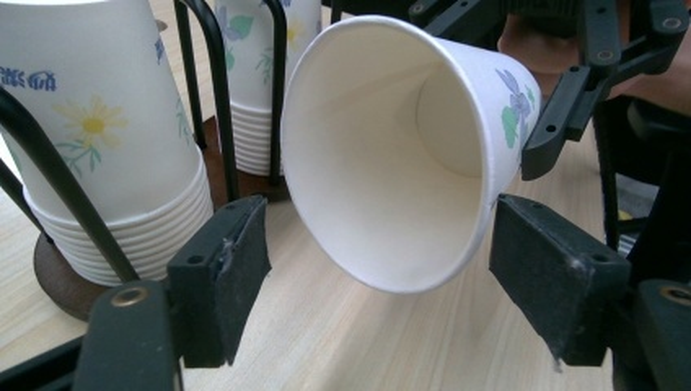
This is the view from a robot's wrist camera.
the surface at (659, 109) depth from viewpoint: 12 in
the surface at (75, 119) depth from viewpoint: 5 in
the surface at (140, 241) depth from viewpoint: 6 in
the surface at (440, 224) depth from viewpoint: 5 in
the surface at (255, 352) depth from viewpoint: 7 in
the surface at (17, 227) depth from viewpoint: 8 in
